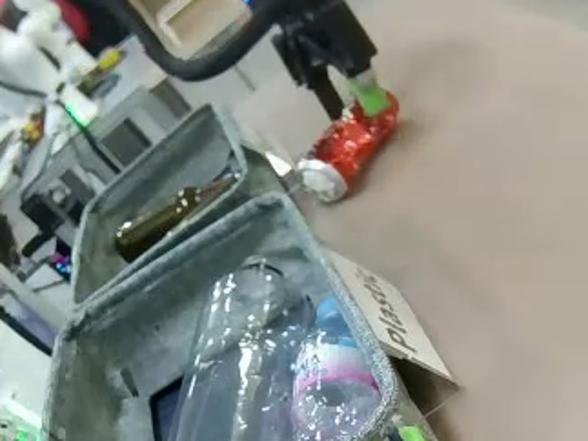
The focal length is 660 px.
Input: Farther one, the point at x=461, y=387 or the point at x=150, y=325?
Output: the point at x=150, y=325
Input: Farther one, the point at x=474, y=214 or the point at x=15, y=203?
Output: the point at x=15, y=203
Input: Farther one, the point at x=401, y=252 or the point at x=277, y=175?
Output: the point at x=277, y=175
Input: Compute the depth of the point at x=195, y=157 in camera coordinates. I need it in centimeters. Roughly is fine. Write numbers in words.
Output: eighty-five centimetres
